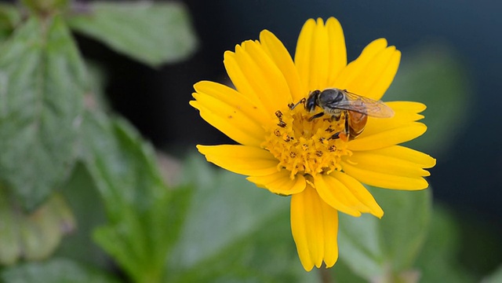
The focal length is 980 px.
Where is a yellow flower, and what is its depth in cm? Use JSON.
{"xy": [308, 140], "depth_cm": 10.2}
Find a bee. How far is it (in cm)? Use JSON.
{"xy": [344, 109], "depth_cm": 9.6}
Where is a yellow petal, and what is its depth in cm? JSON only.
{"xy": [384, 178], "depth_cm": 9.5}
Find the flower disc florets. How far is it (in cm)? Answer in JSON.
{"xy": [306, 142], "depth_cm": 10.2}
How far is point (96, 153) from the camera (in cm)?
11.4
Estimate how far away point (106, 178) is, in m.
0.114
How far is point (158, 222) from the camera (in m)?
0.118
